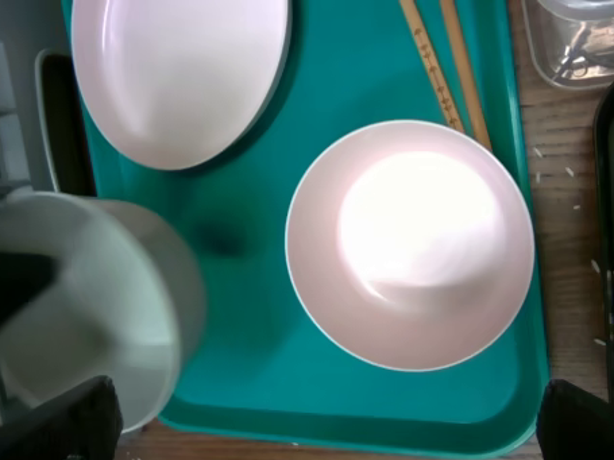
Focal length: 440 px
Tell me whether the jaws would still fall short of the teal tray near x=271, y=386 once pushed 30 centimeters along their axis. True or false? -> false
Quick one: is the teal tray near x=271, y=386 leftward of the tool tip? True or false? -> true
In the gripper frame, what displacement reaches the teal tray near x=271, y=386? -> left by 3.9 centimeters / down by 14.8 centimeters / forward by 16.4 centimeters
